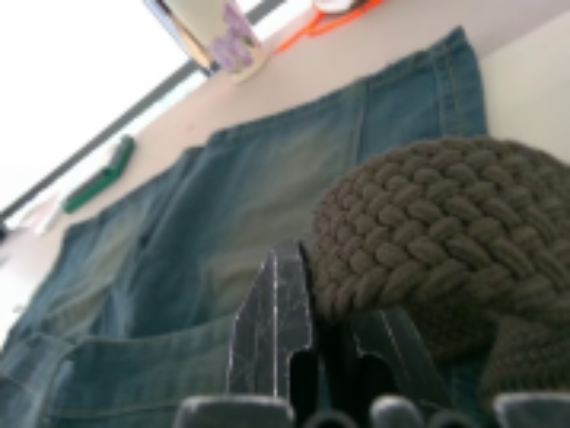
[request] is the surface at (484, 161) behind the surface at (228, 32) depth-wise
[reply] no
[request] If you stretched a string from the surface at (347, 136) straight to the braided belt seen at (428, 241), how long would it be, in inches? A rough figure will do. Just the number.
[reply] 8
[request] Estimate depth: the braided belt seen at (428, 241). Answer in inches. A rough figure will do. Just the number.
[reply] 2
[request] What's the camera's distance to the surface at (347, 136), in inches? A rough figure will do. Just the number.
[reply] 10
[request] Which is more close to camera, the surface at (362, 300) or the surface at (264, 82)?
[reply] surface at (362, 300)
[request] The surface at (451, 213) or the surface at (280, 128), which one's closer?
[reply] surface at (451, 213)
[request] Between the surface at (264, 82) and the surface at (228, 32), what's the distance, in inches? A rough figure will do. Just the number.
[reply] 4
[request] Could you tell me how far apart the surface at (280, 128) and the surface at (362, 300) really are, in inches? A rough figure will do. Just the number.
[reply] 11
